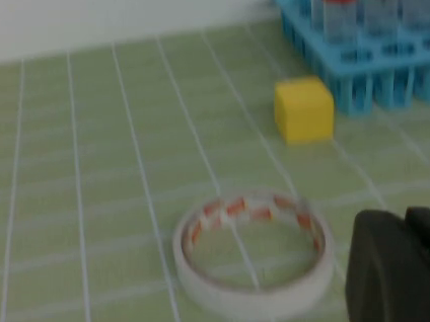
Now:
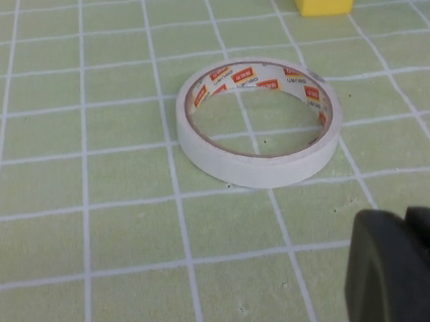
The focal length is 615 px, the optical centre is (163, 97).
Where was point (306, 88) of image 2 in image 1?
[298, 216]
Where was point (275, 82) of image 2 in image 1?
[267, 211]
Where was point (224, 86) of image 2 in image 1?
[219, 219]
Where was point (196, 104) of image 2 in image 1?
[193, 240]
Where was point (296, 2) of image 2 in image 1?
[280, 131]
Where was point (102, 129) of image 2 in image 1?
[103, 274]
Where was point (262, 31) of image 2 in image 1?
[250, 161]
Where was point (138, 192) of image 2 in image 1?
out of view
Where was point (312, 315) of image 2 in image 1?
out of view
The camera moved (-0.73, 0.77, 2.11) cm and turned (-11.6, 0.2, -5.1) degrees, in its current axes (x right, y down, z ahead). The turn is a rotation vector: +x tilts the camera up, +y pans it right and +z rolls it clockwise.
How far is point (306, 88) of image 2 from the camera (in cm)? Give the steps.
Match in image 1: (298, 216)
Lens distortion: small
Corrected for the turn = (298, 216) rotated by (11.6, -0.2, 5.1) degrees = (288, 101)
Parallax in x = 288 − 306 = -18 px
Pixels from centre = 288 − 163 = 125 px
Depth = (focal length × move right − pixels from centre × move ahead) ÷ parallax = (615 × (-0.73) − 125 × 2.11) ÷ (-18) = (-448.95 − 263.75) ÷ (-18) = -712.7 ÷ (-18) = 39.6 cm
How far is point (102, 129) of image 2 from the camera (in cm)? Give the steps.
Match in image 1: (103, 274)
Lens distortion: small
Corrected for the turn = (103, 274) rotated by (11.6, -0.2, 5.1) degrees = (93, 139)
Parallax in y = 139 − 129 = 10 px
Pixels from centre = 139 − 97 = 42 px
Depth = (focal length × move down − pixels from centre × move ahead) ÷ parallax = (615 × 0.77 − 42 × 2.11) ÷ 10 = (473.55 − 88.62) ÷ 10 = 384.93 ÷ 10 = 38.5 cm
